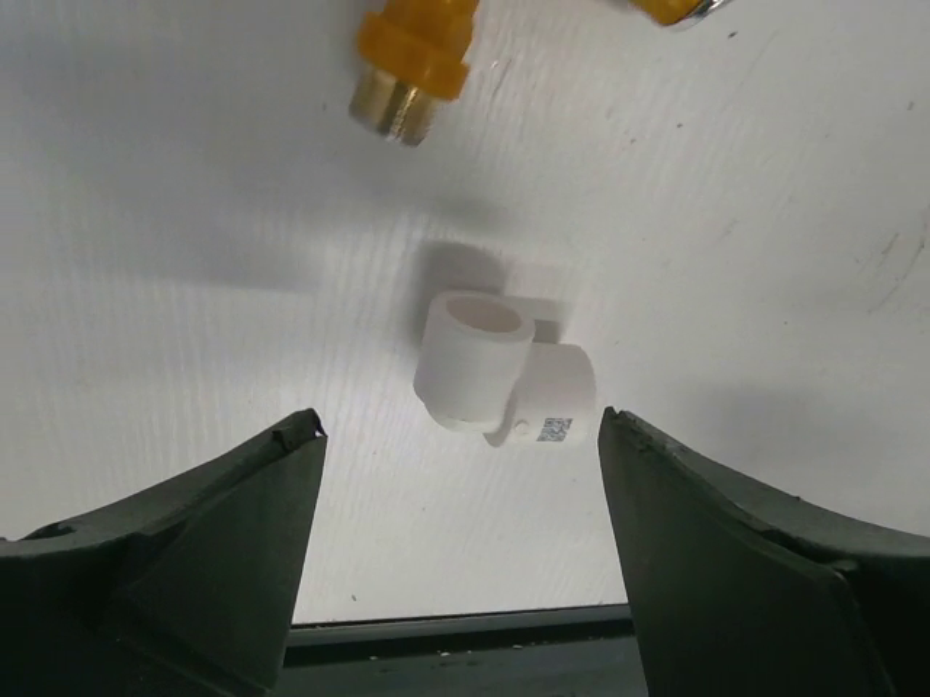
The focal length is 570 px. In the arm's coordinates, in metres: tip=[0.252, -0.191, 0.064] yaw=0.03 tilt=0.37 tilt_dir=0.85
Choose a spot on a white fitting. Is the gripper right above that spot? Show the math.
White fitting: pixel (475, 340)
Spot straight below the gripper: (440, 365)
Offset right in the picture ≈ 0.009 m
Offset up in the picture ≈ 0.011 m
Picture right, in the arm's axes = (cos(yaw), sin(yaw)) = (cos(0.03), sin(0.03)) = (1.000, 0.030)
Picture up, in the arm's axes = (-sin(yaw), cos(yaw)) = (-0.030, 1.000)
Move = offset right * picture right + offset up * picture up = 0.009 * (1.000, 0.030) + 0.011 * (-0.030, 1.000) = (0.009, 0.011) m
Goal = tip + move = (0.252, -0.191) + (0.009, 0.011) = (0.261, -0.180) m
Length of the move = sqrt(0.009^2 + 0.011^2) = 0.014 m
Lined up (within 0.02 m)? 0.014 < 0.02, so yes
